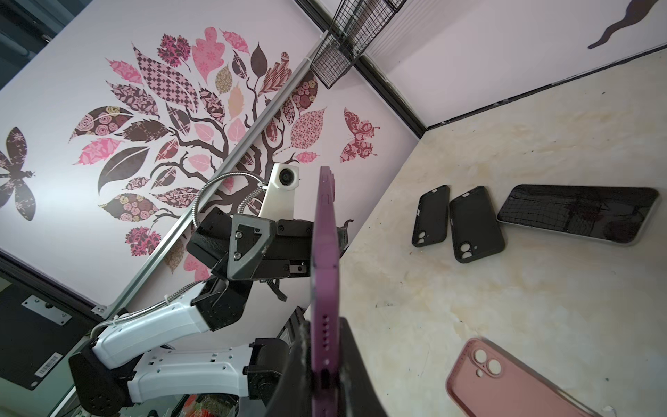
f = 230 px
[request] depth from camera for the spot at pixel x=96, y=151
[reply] 0.613 metres
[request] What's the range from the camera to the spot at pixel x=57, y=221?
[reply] 0.593 metres
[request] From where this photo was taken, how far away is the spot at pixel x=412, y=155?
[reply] 0.786 metres
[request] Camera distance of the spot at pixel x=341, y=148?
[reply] 0.805 metres
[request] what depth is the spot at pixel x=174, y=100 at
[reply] 0.659 metres
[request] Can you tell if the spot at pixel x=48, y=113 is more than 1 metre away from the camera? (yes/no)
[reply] no
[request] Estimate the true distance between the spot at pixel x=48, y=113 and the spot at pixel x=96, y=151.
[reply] 0.129 metres
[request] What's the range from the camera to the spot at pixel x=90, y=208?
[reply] 0.612 metres
